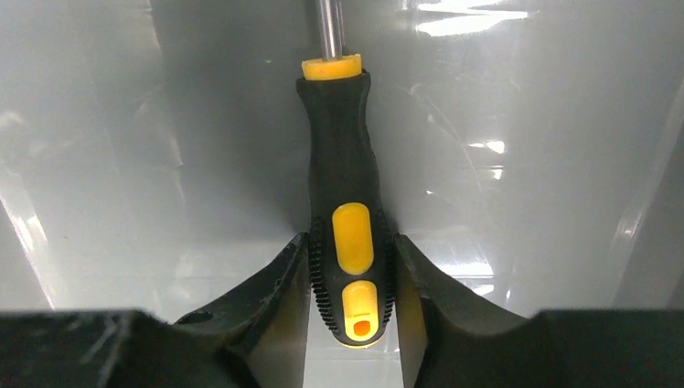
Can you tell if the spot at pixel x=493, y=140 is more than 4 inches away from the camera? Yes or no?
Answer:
yes
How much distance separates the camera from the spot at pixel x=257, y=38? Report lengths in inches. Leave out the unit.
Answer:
5
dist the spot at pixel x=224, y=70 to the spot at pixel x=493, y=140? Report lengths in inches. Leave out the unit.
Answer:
4
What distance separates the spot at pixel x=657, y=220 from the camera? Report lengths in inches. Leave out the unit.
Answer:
6
